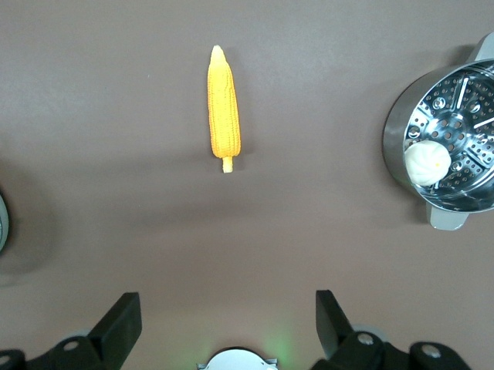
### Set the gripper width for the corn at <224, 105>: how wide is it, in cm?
4.9

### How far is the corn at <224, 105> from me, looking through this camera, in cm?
48.7

